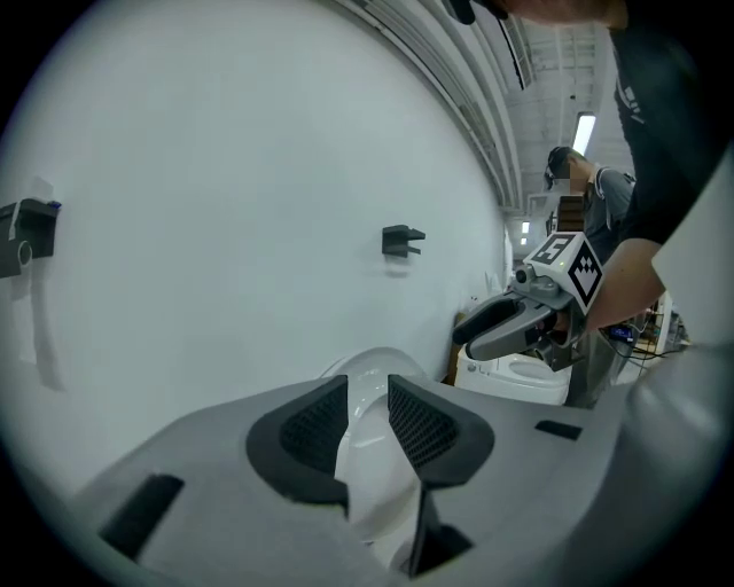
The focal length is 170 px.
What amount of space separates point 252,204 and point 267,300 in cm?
23.1

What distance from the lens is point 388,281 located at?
2.194 ft

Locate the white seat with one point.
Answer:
(365, 453)

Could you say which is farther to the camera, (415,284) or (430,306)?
(430,306)

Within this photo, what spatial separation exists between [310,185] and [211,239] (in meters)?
0.286

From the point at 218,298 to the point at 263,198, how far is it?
0.251 m

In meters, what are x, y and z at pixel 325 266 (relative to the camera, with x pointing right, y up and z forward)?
(-0.119, 0.073, 0.480)

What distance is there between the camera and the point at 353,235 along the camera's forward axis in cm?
53.9

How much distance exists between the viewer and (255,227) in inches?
13.57

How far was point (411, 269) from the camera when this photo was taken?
77.5 cm

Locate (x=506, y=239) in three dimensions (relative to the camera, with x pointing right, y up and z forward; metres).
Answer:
(3.917, 1.507, 3.994)

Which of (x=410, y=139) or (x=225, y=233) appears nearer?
(x=225, y=233)

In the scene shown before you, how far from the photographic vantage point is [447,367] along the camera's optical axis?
4.263ft

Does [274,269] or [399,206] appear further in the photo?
[399,206]

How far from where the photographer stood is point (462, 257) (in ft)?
4.199

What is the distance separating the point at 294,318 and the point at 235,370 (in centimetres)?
19.7

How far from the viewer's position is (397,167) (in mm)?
659

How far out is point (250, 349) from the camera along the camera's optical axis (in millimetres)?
359
